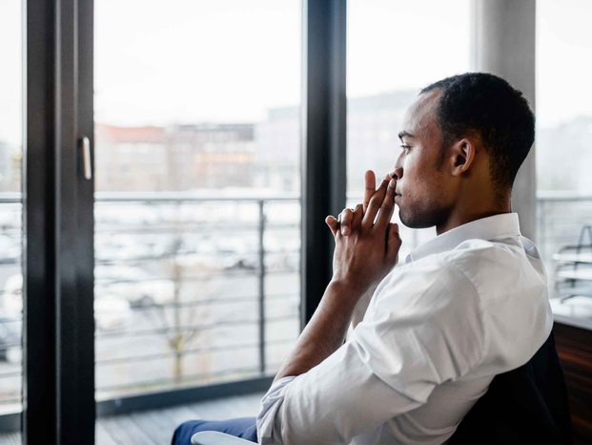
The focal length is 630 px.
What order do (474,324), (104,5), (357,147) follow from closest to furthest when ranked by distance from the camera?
(474,324) < (104,5) < (357,147)

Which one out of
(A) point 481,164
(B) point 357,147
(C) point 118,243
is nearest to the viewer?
(A) point 481,164

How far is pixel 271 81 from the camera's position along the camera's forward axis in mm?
3078

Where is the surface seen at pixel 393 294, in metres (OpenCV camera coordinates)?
(0.15, 0.11, 0.96)

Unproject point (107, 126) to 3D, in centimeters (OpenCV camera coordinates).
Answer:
(-88, -45, 294)

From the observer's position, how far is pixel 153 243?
3.30 meters

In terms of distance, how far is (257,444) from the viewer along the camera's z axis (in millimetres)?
1069

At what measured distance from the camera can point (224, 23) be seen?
9.88ft

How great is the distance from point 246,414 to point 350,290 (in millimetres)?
1871

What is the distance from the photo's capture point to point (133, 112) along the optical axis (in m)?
2.97

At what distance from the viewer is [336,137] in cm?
228

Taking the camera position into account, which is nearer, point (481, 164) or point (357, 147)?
point (481, 164)

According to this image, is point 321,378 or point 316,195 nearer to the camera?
point 321,378

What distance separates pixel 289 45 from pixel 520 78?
0.99m

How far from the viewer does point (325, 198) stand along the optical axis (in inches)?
91.9

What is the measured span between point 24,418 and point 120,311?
1.39 m

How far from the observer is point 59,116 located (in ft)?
5.88

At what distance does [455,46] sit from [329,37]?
546 mm

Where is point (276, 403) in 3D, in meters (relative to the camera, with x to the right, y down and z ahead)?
(-0.03, 0.30, 1.04)

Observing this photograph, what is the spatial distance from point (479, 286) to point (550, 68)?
1.48m

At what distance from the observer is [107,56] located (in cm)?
265

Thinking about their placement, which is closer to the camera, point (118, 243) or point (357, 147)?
point (357, 147)

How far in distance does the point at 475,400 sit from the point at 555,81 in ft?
4.96
